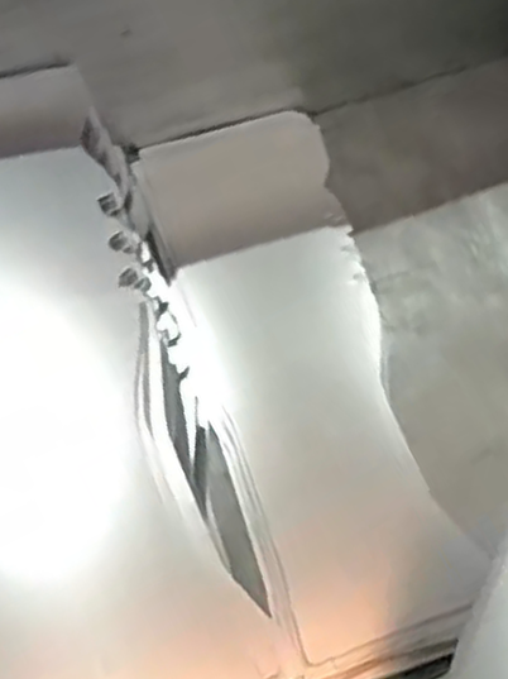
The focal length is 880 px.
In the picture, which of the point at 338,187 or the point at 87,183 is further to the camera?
the point at 338,187

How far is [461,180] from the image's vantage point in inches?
39.76

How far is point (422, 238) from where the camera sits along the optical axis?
3.244 ft

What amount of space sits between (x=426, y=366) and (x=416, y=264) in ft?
0.39

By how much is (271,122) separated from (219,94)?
69 mm

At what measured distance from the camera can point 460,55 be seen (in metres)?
1.16

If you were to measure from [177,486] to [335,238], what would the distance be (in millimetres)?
376

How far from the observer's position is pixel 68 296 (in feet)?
2.56

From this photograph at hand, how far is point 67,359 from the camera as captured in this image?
0.77m

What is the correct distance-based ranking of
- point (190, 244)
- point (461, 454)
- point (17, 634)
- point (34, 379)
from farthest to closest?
point (190, 244) > point (461, 454) > point (34, 379) > point (17, 634)

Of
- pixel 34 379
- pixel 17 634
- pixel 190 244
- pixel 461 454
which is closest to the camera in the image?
pixel 17 634

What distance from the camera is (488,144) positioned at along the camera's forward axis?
1.00 m

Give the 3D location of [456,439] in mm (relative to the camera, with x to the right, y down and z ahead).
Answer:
(208, 102, 889)

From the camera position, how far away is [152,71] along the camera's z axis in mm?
933

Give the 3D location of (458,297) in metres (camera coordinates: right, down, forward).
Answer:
(0.225, -0.046, 0.953)

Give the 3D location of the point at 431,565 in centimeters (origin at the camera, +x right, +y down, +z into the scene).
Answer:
(17.4, 22.1, 85.0)

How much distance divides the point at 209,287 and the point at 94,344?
0.22 meters

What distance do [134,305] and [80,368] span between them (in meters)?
0.07

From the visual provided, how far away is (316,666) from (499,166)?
23.02 inches

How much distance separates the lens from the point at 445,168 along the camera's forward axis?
1011 mm

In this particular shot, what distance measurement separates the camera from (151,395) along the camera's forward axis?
2.499 feet

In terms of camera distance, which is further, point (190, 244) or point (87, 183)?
point (190, 244)

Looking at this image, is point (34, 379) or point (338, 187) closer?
point (34, 379)
